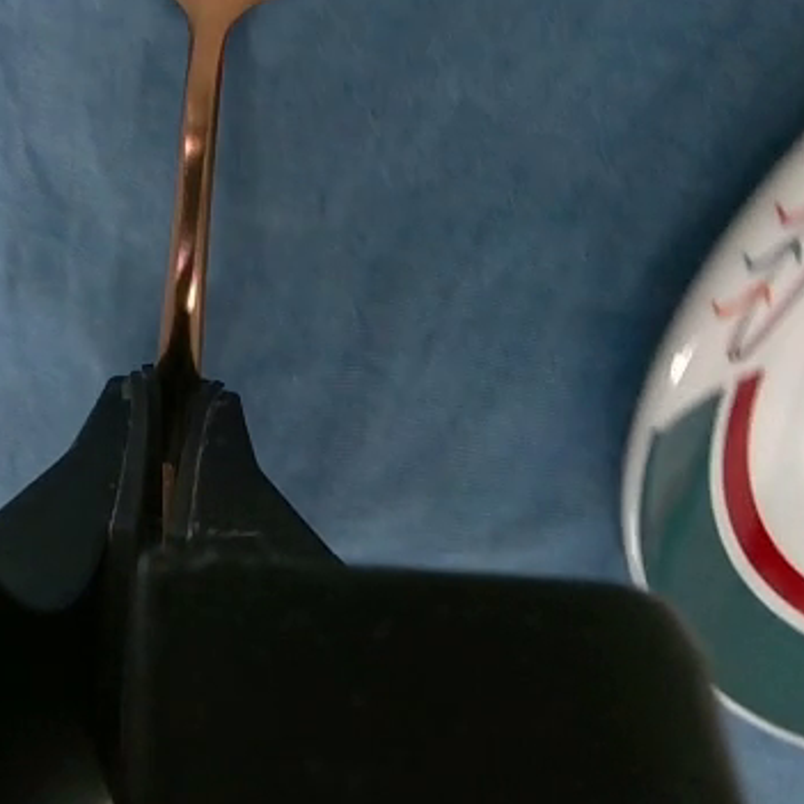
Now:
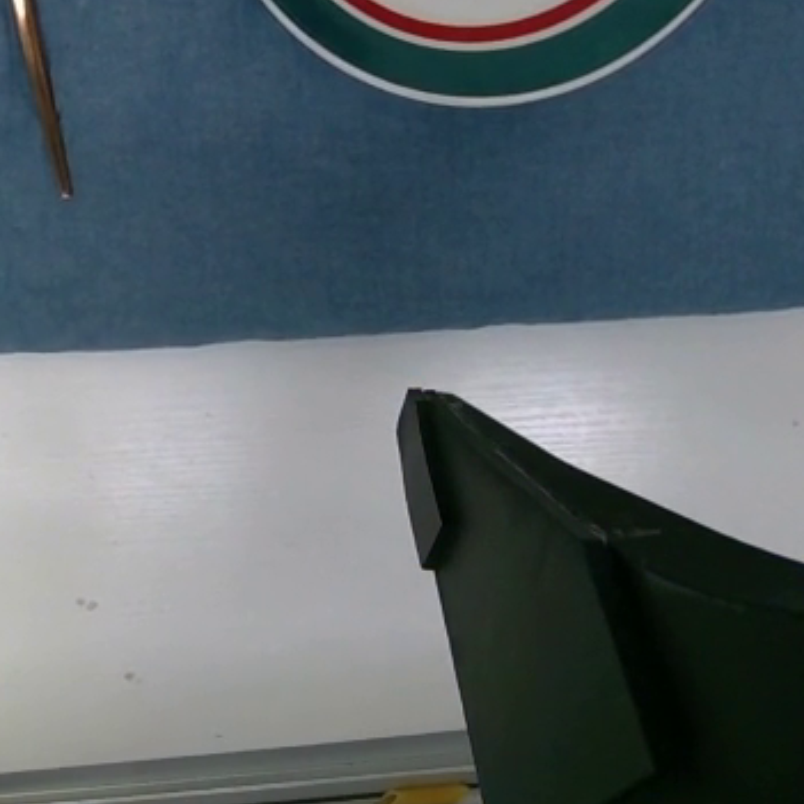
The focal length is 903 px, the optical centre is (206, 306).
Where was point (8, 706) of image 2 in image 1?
out of view
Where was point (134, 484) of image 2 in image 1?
out of view
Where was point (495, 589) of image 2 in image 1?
on the gripper
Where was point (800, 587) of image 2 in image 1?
on the gripper
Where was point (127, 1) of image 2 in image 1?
[379, 469]
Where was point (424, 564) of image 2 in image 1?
on the gripper
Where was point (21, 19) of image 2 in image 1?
hidden
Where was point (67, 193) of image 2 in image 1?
hidden
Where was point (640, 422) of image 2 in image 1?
out of view
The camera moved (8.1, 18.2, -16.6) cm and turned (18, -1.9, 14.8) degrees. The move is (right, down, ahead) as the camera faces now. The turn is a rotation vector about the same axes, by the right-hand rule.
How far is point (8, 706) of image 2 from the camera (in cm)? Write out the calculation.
Same point in image 1: out of view, so can't triangulate
Depth ≈ 40.2 cm
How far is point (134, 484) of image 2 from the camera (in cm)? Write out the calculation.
Same point in image 1: out of view, so can't triangulate
Depth ≈ 37.6 cm
